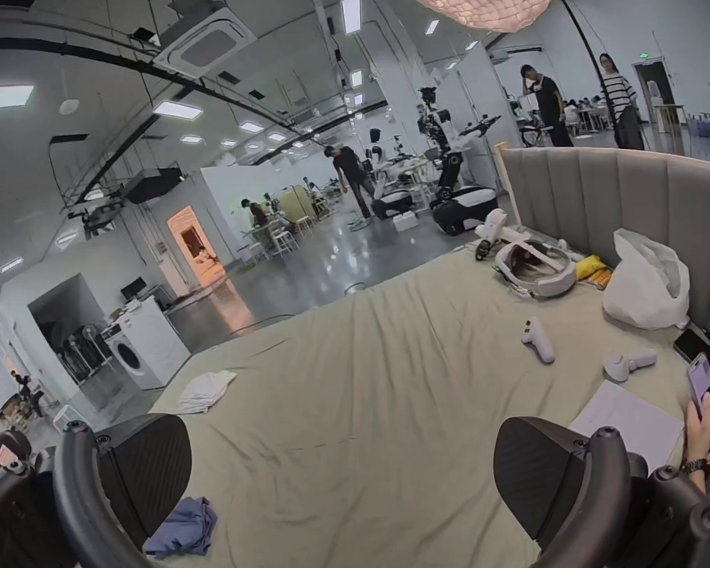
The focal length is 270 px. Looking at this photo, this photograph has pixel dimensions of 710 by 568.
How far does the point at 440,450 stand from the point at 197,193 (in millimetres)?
7869

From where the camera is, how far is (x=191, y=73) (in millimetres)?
2442

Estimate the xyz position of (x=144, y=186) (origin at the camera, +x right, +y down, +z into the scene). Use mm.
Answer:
(-5258, -2478, 5256)

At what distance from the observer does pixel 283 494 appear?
462mm

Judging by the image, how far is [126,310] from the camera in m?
2.220

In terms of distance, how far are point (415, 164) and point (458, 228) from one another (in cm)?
166.0

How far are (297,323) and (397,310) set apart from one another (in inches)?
19.42

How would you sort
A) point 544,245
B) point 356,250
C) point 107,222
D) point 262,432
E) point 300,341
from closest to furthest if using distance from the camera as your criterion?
point 262,432 < point 544,245 < point 300,341 < point 356,250 < point 107,222

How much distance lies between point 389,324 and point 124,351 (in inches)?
113.38

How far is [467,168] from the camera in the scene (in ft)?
13.552

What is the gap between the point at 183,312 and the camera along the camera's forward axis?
17.999ft

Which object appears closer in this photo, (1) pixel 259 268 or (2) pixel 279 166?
(1) pixel 259 268

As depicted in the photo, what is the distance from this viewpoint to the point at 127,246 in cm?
608.4

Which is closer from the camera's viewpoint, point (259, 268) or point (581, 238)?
point (581, 238)

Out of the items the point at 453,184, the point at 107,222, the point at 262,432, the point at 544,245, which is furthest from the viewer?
the point at 107,222

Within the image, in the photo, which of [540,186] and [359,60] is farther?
[359,60]

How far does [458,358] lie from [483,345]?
72 mm

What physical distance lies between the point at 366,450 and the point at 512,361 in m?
0.383

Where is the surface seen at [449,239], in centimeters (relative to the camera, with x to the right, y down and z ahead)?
(96.6, -45.3, 267.8)

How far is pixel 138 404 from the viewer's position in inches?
84.99

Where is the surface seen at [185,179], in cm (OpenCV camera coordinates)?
(-466.8, -289.7, 627.2)

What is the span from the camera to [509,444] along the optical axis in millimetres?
84

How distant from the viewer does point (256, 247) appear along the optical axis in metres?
6.551
